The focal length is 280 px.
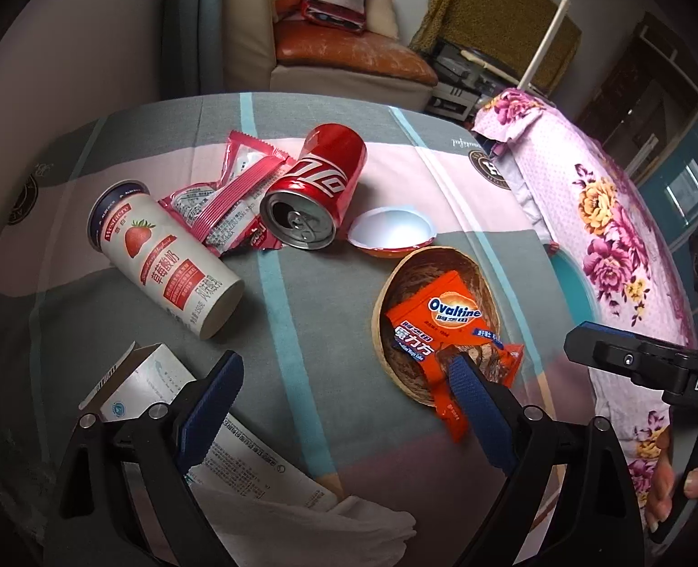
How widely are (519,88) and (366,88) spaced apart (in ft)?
1.781

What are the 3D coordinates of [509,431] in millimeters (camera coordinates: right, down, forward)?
(47, 43, 62)

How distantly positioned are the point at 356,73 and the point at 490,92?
1.014 meters

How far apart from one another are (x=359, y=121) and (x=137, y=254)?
293mm

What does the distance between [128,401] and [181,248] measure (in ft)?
0.293

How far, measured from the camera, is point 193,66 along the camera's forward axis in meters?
0.522

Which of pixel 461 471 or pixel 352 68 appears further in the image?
pixel 352 68

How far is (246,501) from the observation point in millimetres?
97

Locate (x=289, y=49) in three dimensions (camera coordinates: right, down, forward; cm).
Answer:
(-18.7, -74.7, 63.6)

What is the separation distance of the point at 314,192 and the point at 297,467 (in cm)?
16.3

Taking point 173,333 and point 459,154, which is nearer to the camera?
point 173,333

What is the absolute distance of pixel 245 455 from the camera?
4.44 inches

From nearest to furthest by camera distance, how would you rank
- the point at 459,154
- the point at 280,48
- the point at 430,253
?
the point at 430,253, the point at 459,154, the point at 280,48

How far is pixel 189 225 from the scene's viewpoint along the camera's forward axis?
16.3 centimetres

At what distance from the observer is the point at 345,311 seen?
18.7 cm

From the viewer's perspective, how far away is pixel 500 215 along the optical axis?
0.295 meters

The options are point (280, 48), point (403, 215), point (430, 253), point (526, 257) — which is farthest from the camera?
point (280, 48)

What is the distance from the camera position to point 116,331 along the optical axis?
134 millimetres

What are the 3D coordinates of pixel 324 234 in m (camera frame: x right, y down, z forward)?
(-0.016, -0.033, 0.183)

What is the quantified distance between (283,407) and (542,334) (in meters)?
0.251

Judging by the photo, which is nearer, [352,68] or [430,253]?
[430,253]

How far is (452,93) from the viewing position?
1.128 m

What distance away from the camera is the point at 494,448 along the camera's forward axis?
67 millimetres
